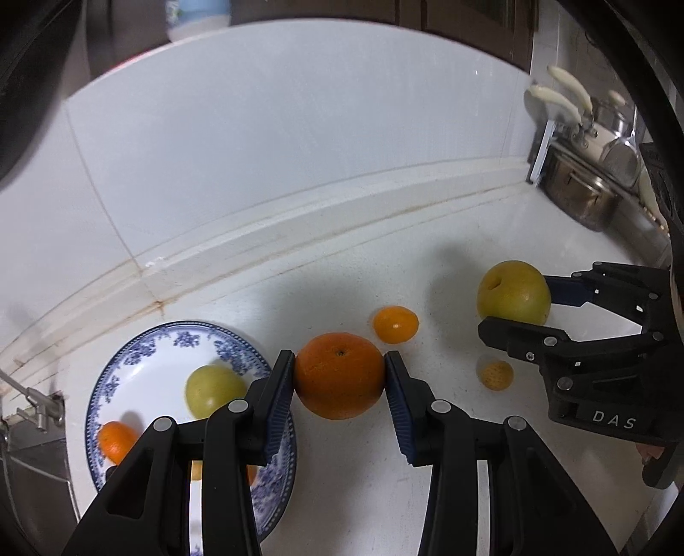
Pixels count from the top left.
depth of the point at 340,433 (inches)	6.4
depth to the yellow-green fruit @ 214,391 (inches)	5.7
camera-to-blue-patterned plate @ 141,351 distance (inches)	7.6
